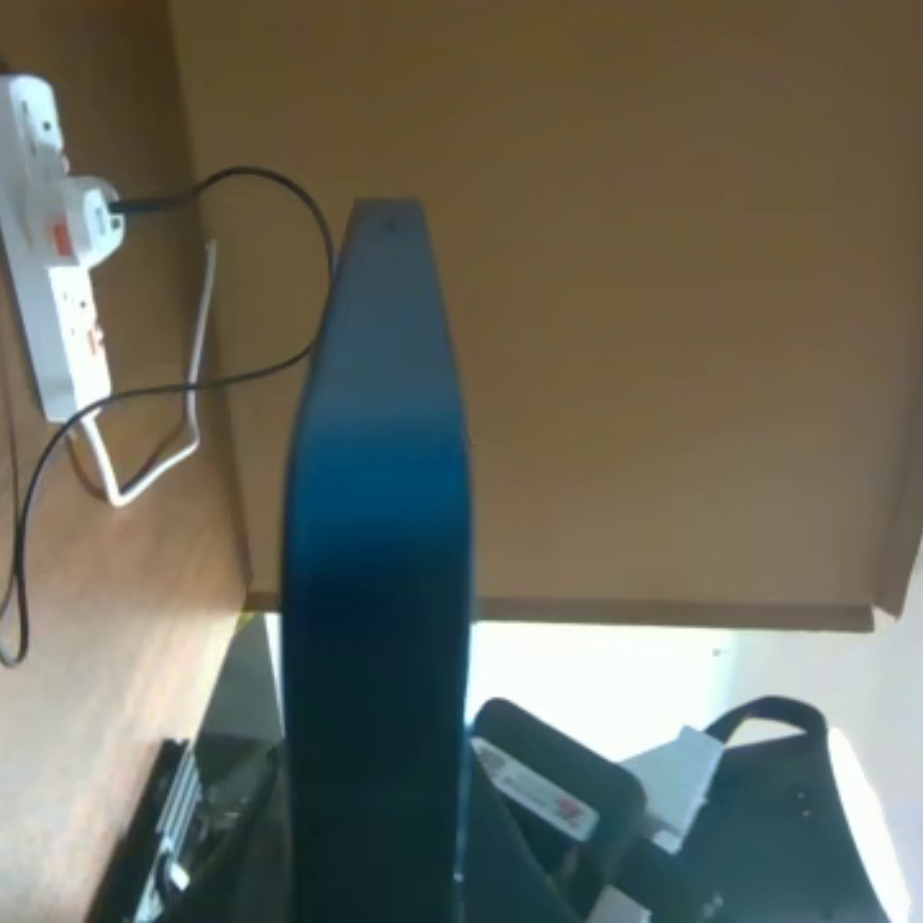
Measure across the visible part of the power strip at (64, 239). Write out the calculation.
True size ~ 19.8 cm
Endpoints: (25, 76), (102, 395)
Size in the image = sqrt((102 - 25)**2 + (395 - 76)**2) = 328 px
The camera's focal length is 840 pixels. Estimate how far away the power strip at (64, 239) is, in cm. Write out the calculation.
Depth = focal length * true size / size in the image = 840 * 19.8 / 328 = 50.7 cm
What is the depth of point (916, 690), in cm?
281.0
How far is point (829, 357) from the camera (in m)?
0.862
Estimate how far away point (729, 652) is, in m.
2.744
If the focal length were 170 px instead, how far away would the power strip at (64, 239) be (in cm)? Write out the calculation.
Depth = focal length * true size / size in the image = 170 * 19.8 / 328 = 10.3 cm
